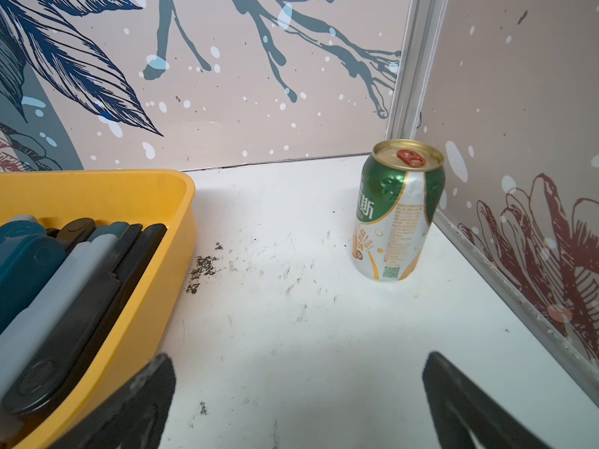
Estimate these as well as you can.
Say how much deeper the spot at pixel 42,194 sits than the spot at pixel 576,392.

Just about 9.2 centimeters.

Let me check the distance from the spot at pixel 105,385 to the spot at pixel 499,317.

Looks like 29.1 centimeters.

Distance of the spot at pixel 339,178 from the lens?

Close to 40.5 centimeters.

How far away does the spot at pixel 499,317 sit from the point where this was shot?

Around 22.4 centimeters.

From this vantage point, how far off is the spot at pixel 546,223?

Roughly 25.2 centimeters.

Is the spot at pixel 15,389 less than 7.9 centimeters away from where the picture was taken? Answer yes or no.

no

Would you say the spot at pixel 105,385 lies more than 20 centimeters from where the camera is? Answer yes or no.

no

